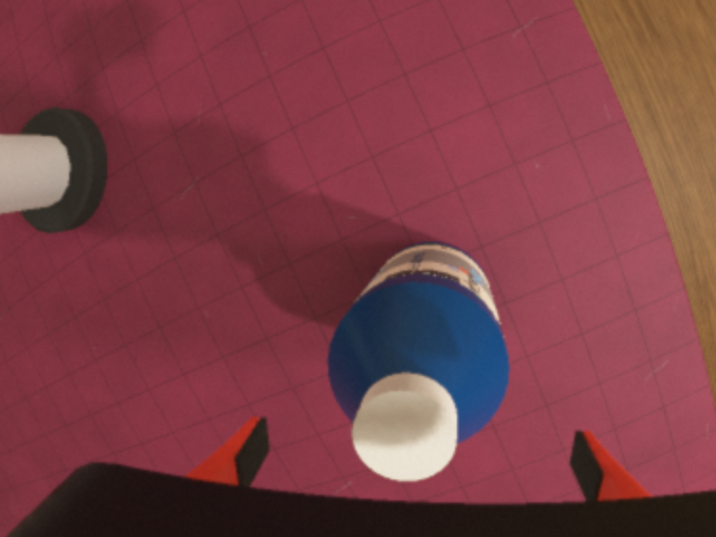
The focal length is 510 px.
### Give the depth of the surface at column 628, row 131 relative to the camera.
roughly 26.2 centimetres

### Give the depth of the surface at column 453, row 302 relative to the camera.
roughly 17.7 centimetres

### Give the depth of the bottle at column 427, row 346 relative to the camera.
roughly 16.2 centimetres

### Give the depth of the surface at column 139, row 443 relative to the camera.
roughly 36.7 centimetres

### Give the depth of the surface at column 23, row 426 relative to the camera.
roughly 39.6 centimetres

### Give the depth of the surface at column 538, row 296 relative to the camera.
roughly 29.0 centimetres

